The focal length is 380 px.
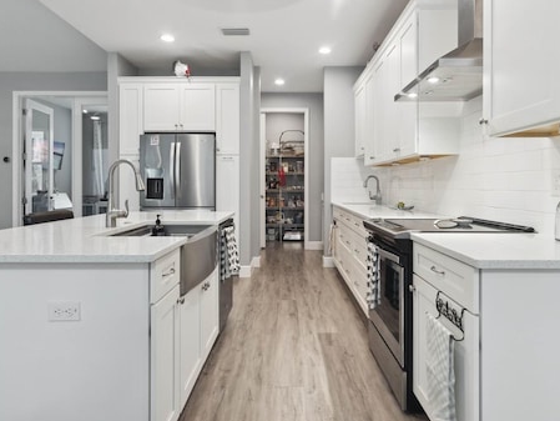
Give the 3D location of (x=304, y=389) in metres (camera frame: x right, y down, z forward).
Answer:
(0.14, 1.00, 2.18)

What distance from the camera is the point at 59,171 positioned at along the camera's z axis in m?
6.38

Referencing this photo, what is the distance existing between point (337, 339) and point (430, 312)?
4.44 feet

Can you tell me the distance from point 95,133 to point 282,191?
3535 millimetres

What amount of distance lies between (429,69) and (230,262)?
1.86 m

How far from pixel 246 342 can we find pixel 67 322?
1.58 meters

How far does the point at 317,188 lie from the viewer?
673cm

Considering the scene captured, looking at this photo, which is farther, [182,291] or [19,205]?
[19,205]

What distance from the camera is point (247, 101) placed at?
189 inches

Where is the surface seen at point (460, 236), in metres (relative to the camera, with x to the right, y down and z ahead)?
(0.84, 0.12, 1.76)

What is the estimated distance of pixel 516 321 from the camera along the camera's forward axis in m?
1.28

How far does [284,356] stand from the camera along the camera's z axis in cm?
259

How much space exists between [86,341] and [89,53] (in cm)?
480

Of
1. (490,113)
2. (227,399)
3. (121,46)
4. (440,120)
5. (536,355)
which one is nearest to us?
(536,355)

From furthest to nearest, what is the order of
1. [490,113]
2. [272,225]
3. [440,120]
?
[272,225] → [440,120] → [490,113]

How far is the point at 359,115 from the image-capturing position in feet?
15.2

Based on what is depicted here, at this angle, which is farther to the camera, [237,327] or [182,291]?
[237,327]

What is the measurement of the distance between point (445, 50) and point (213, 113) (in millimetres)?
3047

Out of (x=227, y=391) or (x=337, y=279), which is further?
(x=337, y=279)

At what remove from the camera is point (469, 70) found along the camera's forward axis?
1953mm

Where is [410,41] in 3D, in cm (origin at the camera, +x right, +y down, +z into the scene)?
(96, -123, 272)

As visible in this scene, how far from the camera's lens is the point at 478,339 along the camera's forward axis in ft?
4.24

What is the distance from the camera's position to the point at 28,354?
4.70 feet
